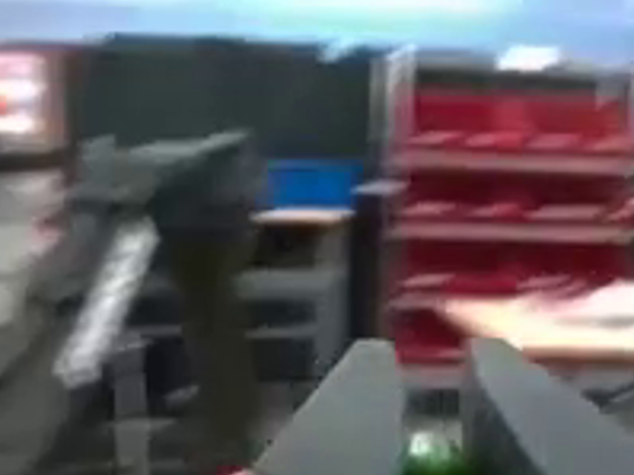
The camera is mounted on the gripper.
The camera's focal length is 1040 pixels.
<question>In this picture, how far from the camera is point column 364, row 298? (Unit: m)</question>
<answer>approx. 4.24 m</answer>
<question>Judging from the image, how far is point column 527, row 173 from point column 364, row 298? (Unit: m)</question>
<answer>approx. 0.87 m</answer>
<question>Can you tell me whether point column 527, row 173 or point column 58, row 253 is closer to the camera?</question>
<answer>point column 58, row 253</answer>
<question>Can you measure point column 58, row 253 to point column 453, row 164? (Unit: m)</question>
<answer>approx. 3.88 m</answer>
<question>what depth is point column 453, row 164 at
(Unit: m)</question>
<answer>approx. 4.29 m</answer>
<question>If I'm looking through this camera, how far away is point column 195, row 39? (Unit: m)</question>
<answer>approx. 4.34 m</answer>
